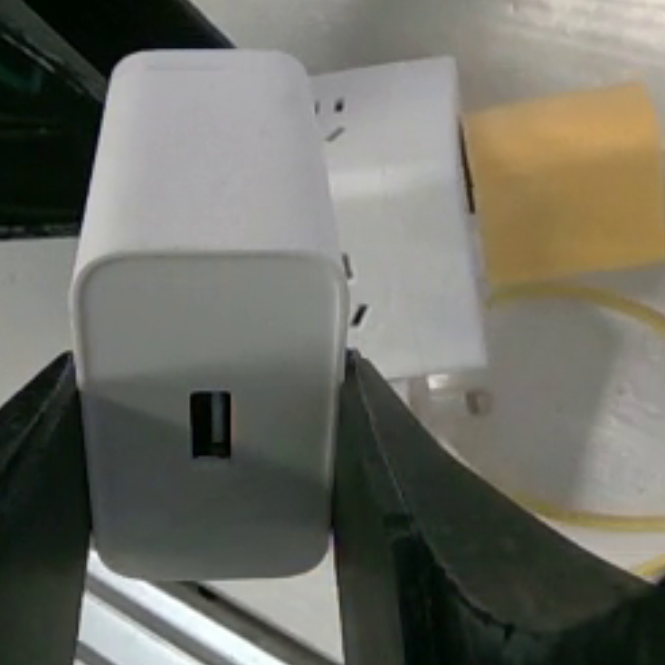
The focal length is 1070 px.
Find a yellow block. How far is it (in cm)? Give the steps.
Location: (565, 185)
Edge pixels: (553, 95), (587, 271)
Size in pixels = √((587 - 553)² + (271 - 95)²) = 179 px
Physical size ≈ 4.6 cm
Depth = focal length · physical size / size in pixels = 1070 · 4.6 / 179 = 27.5 cm
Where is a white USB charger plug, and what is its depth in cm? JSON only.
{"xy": [204, 278], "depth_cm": 11.7}
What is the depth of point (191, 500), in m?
0.132
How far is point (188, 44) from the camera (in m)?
0.286
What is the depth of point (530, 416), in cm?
32.2
